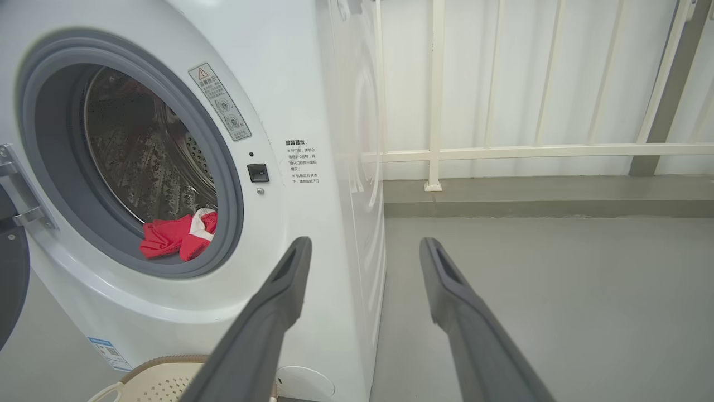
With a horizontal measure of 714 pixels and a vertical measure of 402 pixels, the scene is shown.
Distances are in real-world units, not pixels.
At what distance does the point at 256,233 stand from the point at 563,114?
1.213 m

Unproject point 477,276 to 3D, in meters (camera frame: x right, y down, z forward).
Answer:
(0.355, 0.163, 0.798)

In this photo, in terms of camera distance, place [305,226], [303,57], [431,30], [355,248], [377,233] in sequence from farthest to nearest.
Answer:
[431,30]
[377,233]
[355,248]
[305,226]
[303,57]

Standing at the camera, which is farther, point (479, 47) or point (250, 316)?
point (479, 47)

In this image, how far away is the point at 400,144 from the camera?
3.817ft

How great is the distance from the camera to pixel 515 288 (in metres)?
0.740

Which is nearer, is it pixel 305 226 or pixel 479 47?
pixel 305 226

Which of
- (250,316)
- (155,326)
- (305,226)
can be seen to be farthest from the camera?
(155,326)

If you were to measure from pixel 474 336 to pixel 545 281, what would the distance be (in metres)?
0.856

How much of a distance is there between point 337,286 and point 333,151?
17.0 centimetres

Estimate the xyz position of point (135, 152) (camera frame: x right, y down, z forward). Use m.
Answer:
(-0.496, -0.153, 0.605)

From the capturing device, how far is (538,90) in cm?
100.5

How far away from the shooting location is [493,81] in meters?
0.997

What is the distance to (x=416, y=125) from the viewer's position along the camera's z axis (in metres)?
1.118

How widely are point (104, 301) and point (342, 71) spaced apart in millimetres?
544

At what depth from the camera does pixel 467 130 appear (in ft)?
3.630

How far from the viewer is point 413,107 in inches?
42.95

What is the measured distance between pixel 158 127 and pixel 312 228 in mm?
613

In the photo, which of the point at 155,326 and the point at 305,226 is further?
the point at 155,326

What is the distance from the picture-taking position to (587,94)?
0.981 metres

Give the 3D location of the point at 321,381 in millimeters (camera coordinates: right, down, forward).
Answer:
(-59, 270, 456)

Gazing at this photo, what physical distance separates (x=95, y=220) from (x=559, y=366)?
0.882 metres

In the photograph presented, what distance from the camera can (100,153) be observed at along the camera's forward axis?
18.42 inches
